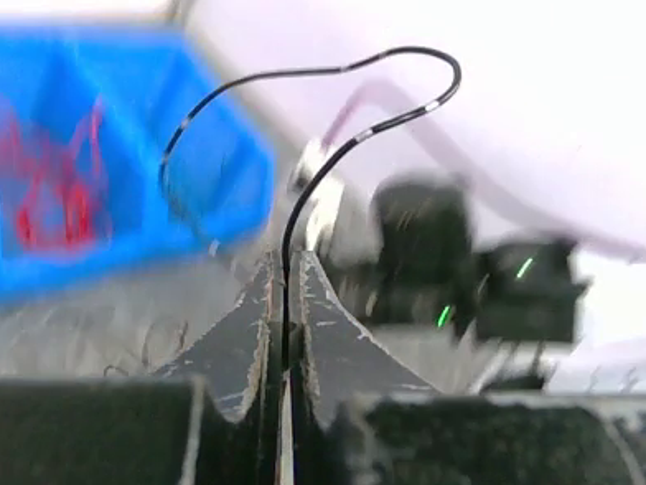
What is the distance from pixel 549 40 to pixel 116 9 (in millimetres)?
617

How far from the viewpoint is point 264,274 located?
0.422ft

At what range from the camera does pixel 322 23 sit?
0.913 meters

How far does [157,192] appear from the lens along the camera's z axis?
56.0 centimetres

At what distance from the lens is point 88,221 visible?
0.608m

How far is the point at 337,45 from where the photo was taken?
0.910 meters

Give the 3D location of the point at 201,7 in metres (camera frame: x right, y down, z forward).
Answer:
(-0.198, -0.384, 1.021)

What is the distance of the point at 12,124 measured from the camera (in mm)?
636

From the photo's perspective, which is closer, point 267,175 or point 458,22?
point 267,175

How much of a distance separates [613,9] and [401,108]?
288mm

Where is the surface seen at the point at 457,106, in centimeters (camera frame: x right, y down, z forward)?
(17.6, -17.9, 84.2)

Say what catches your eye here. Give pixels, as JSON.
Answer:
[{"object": "thin black wire", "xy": [327, 71]}]

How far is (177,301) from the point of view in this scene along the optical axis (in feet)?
2.036

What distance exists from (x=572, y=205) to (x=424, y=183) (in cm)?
39.9

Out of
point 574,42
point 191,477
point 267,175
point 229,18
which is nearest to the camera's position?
point 191,477

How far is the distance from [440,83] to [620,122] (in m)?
0.224

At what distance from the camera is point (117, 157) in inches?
22.59
